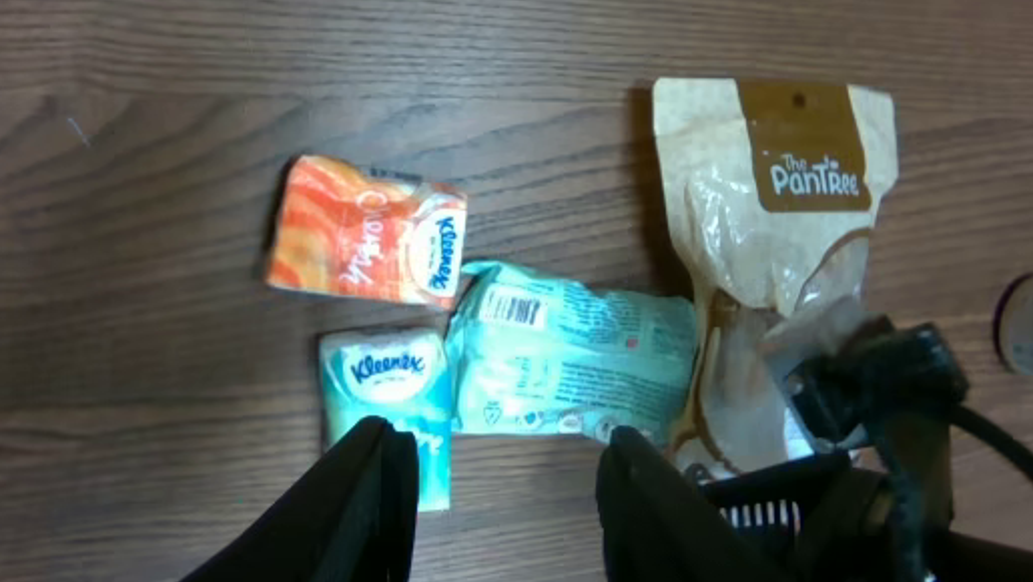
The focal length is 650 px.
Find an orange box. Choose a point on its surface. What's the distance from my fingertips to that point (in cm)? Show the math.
Where the fingertips would meet: pixel (496, 455), depth ≈ 9.5 cm
Orange box: pixel (368, 243), depth ≈ 25.7 cm
Forward = object depth − fingertip depth = 25.7 − 9.5 = 16.2 cm
Right of the fingertips ≈ -5.2 cm
Down from the fingertips ≈ -2.6 cm
Distance = √(forward² + right² + down²) = √(16.2² + (-5.2)² + (-2.6)²) = 17.2 cm
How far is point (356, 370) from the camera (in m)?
0.261
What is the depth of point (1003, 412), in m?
0.414
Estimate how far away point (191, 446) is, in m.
0.271
